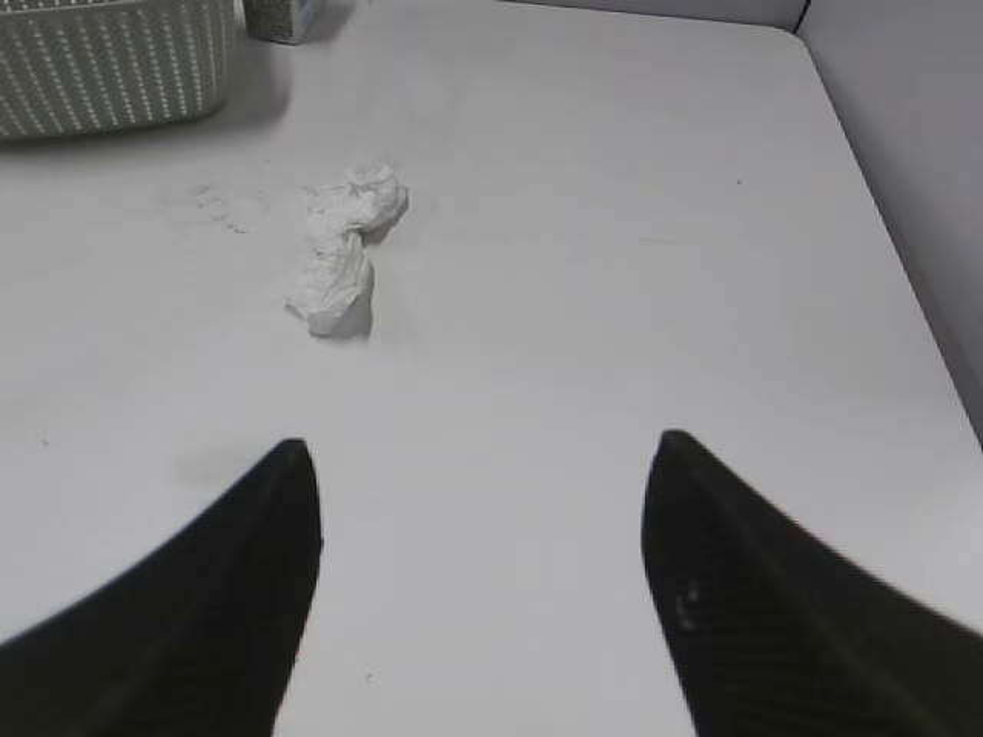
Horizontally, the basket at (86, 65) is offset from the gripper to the left.
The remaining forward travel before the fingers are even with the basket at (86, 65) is 14.8 inches.
